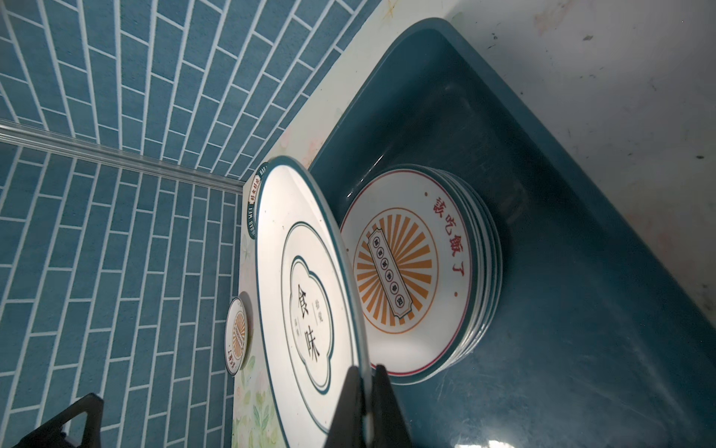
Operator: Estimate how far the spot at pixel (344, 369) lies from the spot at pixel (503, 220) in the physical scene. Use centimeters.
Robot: About 17.0 centimeters.
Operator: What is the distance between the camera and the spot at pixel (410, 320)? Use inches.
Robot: 8.1 inches from the camera.
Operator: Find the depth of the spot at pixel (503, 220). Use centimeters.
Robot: The depth is 21.0 centimeters.
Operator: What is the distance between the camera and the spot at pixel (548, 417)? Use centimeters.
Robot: Approximately 17.2 centimeters.
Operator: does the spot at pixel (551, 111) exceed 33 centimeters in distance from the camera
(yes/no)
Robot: No
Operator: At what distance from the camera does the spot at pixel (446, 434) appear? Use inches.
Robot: Its depth is about 8.8 inches.
